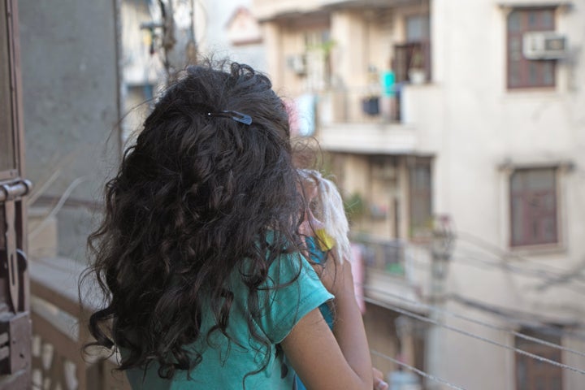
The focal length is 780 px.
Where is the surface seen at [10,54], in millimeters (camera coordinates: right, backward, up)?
(-717, -1975, 357)

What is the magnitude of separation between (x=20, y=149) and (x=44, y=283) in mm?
804

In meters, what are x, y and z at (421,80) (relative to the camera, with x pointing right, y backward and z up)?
(2.08, -12.54, 1.86)

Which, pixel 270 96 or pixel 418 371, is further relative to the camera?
pixel 418 371

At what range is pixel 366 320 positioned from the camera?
13.9 metres

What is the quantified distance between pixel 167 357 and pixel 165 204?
0.25 meters

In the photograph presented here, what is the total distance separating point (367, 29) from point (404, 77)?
1.39 meters

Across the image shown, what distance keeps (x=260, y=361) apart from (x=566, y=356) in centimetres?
1210

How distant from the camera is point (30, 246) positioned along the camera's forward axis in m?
3.42

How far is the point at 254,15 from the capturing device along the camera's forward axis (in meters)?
15.3

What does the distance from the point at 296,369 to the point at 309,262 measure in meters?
0.19

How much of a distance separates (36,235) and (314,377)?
101 inches

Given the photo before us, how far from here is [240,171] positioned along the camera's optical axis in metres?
1.25

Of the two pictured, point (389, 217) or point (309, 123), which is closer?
point (309, 123)

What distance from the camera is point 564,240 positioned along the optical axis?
12469mm

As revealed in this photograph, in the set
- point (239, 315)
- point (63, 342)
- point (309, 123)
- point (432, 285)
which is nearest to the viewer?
point (239, 315)

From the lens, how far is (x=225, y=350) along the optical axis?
122 cm

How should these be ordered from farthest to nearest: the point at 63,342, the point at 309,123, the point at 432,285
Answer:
the point at 432,285 → the point at 63,342 → the point at 309,123

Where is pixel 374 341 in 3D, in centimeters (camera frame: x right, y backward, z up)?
(148, -1395, -264)

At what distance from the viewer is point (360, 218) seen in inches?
541

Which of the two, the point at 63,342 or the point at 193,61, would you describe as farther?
the point at 63,342

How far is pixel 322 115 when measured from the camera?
13.8 metres

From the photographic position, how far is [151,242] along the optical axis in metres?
1.26
